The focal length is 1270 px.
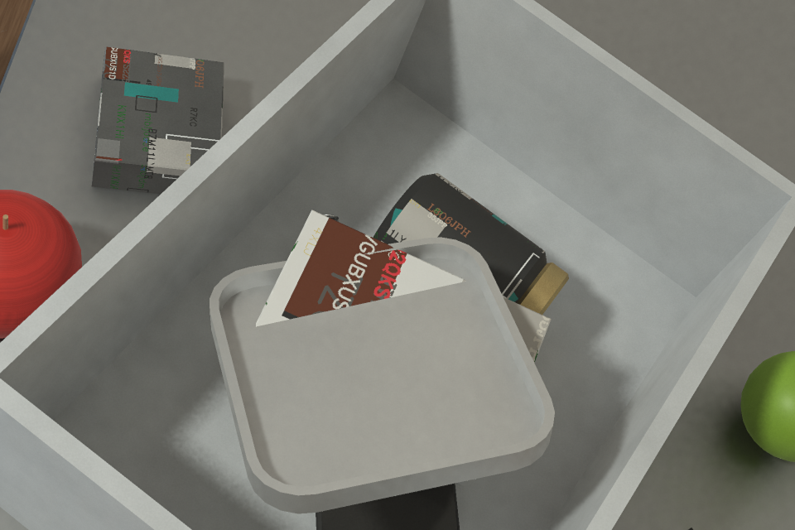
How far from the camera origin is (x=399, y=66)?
81.7 centimetres

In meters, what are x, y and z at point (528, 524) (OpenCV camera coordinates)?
(0.072, 0.142, 0.691)

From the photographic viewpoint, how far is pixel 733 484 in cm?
74.2

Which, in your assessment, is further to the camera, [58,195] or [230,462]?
[58,195]

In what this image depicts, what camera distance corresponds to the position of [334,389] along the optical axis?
22.91 inches

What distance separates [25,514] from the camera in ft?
1.995

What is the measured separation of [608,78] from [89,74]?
31.2cm

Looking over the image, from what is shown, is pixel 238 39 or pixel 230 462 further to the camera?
pixel 238 39

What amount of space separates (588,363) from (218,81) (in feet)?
0.912

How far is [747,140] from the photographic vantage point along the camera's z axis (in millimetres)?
889

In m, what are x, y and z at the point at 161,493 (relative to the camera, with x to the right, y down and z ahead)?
(-0.121, 0.116, 0.646)

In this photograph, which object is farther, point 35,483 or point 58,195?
point 58,195

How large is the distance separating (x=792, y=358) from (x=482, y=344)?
22.9cm

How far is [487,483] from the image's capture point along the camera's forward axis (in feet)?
2.288

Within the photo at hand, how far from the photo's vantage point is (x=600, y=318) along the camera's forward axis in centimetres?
77.4

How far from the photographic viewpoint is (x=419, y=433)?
566 millimetres

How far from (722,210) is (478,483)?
0.707 ft

